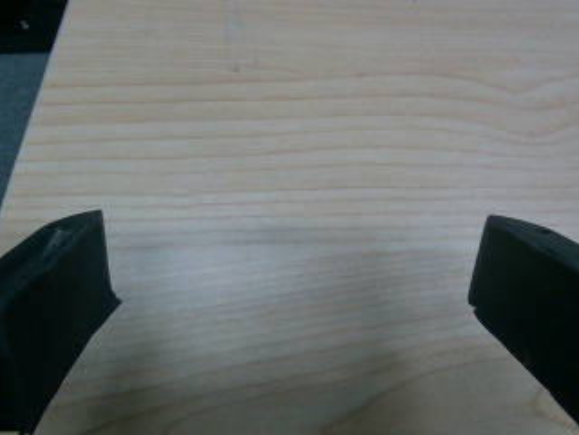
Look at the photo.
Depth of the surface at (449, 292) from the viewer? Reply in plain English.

In camera coordinates, the surface at (449, 292) has a depth of 4.9 in.

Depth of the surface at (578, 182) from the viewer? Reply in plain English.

In camera coordinates, the surface at (578, 182) has a depth of 6.1 in.

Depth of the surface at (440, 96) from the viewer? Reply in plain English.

In camera coordinates, the surface at (440, 96) has a depth of 6.8 in.

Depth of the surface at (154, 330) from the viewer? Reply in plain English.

In camera coordinates, the surface at (154, 330) has a depth of 4.3 in.

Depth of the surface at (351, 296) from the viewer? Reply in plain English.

In camera coordinates, the surface at (351, 296) has a depth of 4.8 in.

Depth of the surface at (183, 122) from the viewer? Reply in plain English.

In camera coordinates, the surface at (183, 122) has a depth of 5.9 in.

